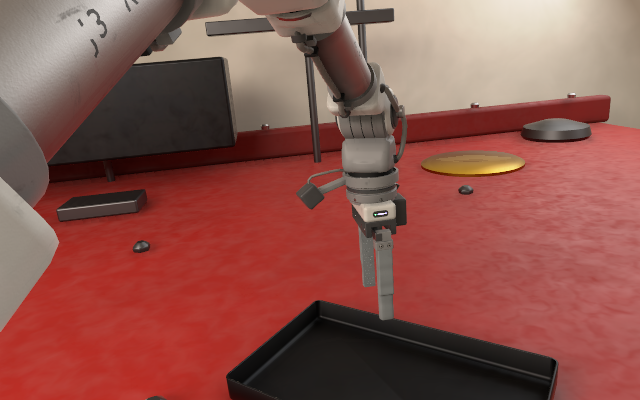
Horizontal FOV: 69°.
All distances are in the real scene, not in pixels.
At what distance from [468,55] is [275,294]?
2.024 m

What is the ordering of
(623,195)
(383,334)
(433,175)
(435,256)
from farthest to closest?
(433,175), (623,195), (435,256), (383,334)

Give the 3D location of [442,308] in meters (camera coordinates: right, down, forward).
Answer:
(0.204, 0.180, 0.771)

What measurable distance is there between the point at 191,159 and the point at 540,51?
6.260ft

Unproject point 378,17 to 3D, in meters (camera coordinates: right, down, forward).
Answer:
(0.228, -0.713, 1.812)

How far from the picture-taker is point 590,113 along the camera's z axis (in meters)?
2.250

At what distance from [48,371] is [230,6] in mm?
701

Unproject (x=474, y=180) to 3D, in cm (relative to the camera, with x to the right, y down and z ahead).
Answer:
(49.6, -6.3, 148.9)

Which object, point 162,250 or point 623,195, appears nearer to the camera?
point 162,250

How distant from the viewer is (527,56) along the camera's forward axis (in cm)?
248.6

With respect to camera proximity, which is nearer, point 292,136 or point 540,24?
point 292,136

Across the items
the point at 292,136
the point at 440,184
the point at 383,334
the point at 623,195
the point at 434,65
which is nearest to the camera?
the point at 383,334

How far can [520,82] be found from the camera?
2521mm

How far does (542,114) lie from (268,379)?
2.054 meters

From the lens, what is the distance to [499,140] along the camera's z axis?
2.070 metres

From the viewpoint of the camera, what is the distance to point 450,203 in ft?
4.227

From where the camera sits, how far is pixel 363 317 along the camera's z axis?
2.363 ft

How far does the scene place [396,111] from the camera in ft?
1.757

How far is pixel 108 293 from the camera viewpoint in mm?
928

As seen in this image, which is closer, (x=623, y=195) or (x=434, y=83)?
(x=623, y=195)

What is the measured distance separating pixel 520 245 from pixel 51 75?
1002 mm

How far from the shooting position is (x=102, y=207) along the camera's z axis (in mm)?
1426

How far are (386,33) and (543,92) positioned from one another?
95.2 centimetres
